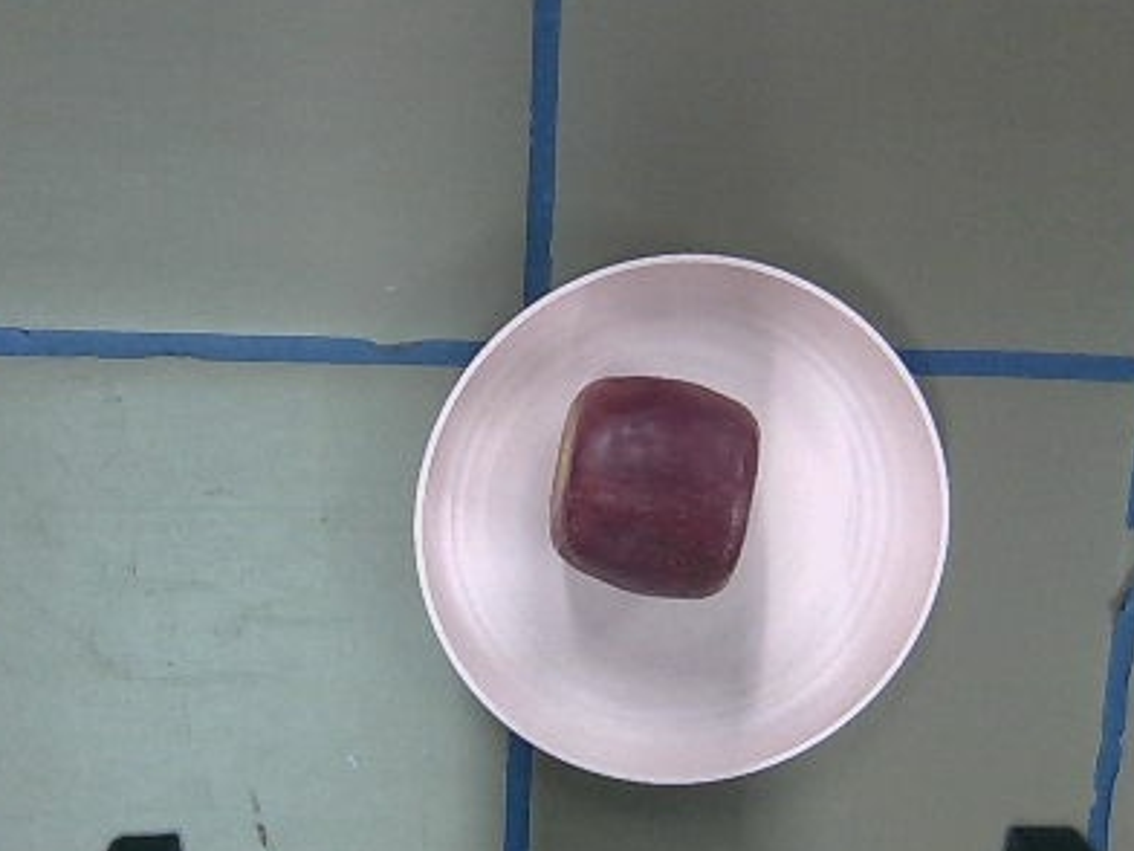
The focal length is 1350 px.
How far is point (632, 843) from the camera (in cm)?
54.2
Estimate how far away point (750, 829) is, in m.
0.543
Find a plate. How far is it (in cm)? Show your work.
Location: (637, 687)
Edge pixels: (415, 519), (947, 519)
Size in pixels = 947 - 415 = 532 px
Real size ~ 19.4 cm
Distance from the camera = focal length * real size / size in pixels = 1350 * 19.4 / 532 = 49.2 cm
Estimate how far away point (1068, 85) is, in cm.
49.2
